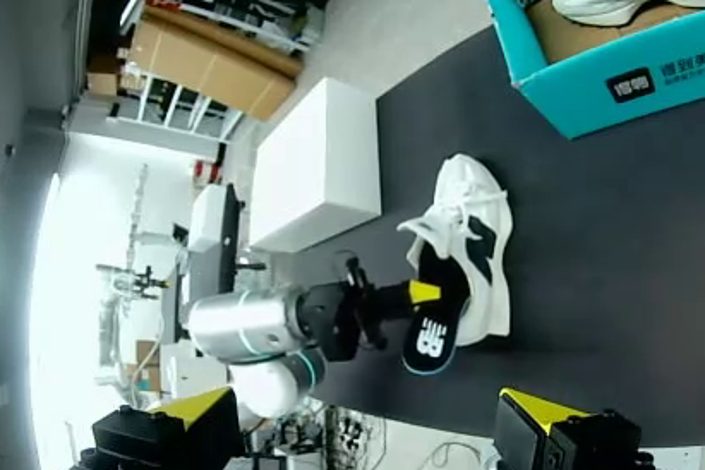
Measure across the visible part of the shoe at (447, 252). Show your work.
Actual size ≈ 14.8 cm
Opposite edges: (410, 262), (508, 238)
Size in the image = √((508 - 410)² + (262 - 238)²) = 101 px
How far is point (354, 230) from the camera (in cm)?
80.8
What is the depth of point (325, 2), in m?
3.087
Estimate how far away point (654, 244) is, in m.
0.334
